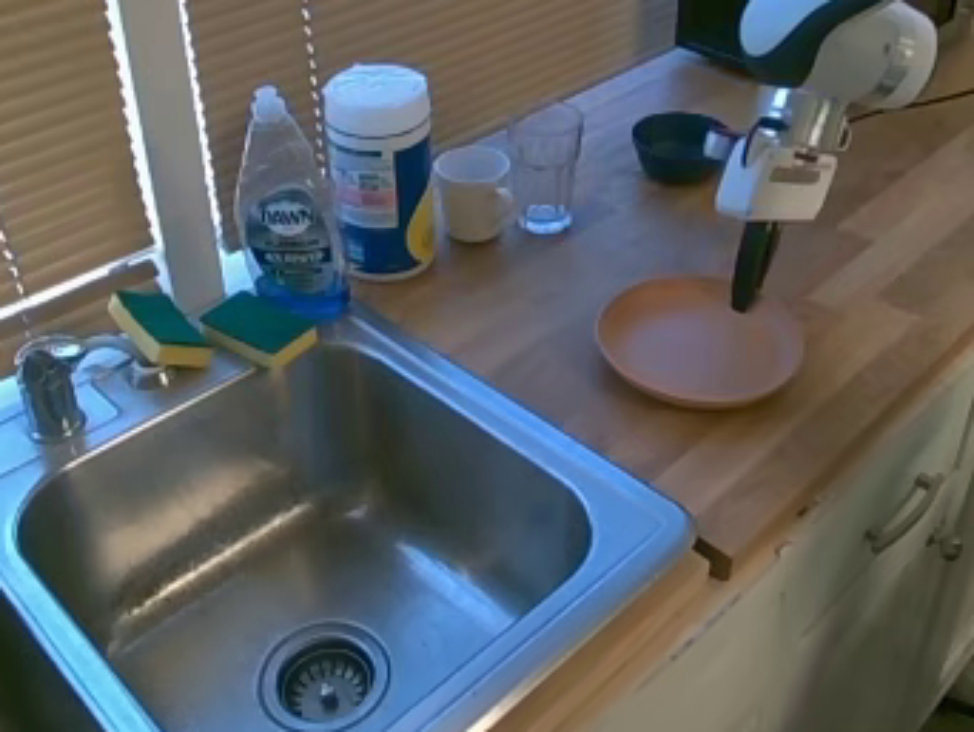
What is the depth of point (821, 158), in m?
1.136
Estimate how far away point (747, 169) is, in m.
1.045
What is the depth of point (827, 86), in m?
0.986
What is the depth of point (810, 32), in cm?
93.4
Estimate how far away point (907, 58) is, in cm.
98.1
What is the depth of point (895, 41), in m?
0.976
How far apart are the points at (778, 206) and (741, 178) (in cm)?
7.8
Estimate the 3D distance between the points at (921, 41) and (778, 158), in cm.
16.3
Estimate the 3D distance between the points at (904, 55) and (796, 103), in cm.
12.1
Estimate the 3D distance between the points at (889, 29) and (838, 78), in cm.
6.0
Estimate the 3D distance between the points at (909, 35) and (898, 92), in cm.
5.0
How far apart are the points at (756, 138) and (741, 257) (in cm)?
14.2
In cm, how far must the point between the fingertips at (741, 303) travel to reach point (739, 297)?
1.1
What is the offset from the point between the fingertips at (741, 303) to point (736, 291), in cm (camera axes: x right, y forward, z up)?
-0.7, -0.6, 1.2
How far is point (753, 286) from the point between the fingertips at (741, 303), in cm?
2.8
